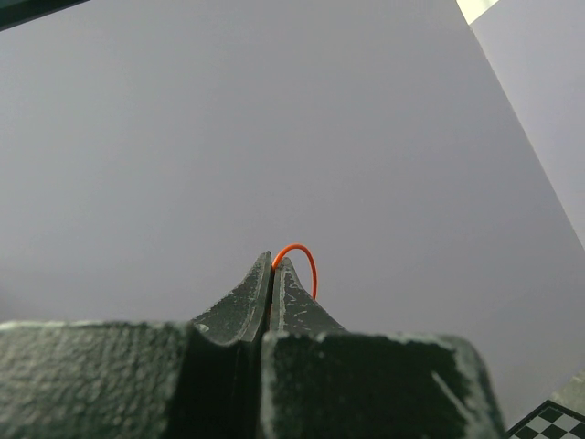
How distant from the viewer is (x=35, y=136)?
63.6 centimetres

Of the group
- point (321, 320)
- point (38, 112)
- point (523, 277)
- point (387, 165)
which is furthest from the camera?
point (523, 277)

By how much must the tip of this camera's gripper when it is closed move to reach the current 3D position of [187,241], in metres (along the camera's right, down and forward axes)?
(-0.193, 0.021, 0.538)

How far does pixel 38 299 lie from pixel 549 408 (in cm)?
106.9

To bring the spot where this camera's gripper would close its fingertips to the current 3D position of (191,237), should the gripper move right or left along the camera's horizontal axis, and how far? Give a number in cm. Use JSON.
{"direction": "left", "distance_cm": 18.6}

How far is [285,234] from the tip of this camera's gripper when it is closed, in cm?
58.1

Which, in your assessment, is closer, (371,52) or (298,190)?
(298,190)

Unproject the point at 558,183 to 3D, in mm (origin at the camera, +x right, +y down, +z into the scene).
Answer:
(661, -95, 877)

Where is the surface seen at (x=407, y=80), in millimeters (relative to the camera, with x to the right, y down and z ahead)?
(264, -320, 810)

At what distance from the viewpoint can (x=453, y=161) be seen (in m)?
0.828

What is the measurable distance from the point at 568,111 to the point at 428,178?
332 millimetres

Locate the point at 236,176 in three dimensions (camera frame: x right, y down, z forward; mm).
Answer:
(-109, -89, 712)

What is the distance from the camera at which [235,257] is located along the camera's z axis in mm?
705

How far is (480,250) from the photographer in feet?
2.735

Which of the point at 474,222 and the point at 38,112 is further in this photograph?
the point at 474,222

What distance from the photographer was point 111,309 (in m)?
0.655

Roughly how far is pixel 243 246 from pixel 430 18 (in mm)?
686

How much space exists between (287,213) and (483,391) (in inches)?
27.66

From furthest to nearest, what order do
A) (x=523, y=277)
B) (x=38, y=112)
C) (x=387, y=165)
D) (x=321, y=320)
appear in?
(x=523, y=277) → (x=387, y=165) → (x=38, y=112) → (x=321, y=320)

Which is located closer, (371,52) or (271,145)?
(271,145)

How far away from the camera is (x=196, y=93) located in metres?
0.701

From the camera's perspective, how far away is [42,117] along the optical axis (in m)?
0.639

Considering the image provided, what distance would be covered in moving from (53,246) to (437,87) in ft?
2.850

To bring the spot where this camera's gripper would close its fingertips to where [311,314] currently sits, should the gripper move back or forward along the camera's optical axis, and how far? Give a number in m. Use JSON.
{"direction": "back", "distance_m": 0.062}

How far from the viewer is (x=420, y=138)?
81.0 centimetres

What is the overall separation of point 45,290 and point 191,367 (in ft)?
2.441

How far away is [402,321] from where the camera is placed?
78.3 cm
